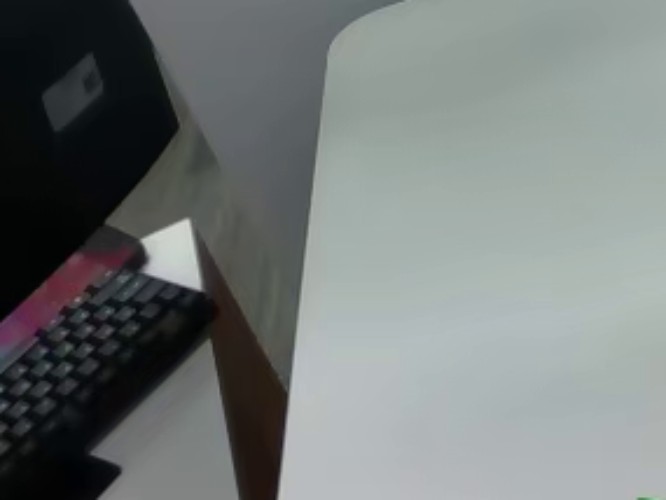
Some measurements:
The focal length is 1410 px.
Input: What's the depth of the spot at pixel (227, 8) in this frame? Report lengths in m. Reply in plain English.
Output: Estimated at 0.802 meters.
Input: depth check: the spot at pixel (550, 33) beyond the spot at pixel (239, 351)?
Output: no
Input: Which has the lower depth value, the spot at pixel (174, 125) or the spot at pixel (438, 216)? Reply in plain English.
Output: The spot at pixel (438, 216), by the look of it.
Input: For this image, determine the depth of the spot at pixel (244, 346). Report lengths in m. Reply in plain English.
Output: Maybe 1.074 meters.
Input: need distance the spot at pixel (227, 8) to the spot at pixel (438, 216)
Report lengths in m. Reply in plain English.
Output: ~0.261 meters
Input: How far is it from the spot at pixel (377, 321) over to the spot at pixel (550, 33)? Report lengths in m. Reply in plain English.
Output: Just about 0.197 meters.
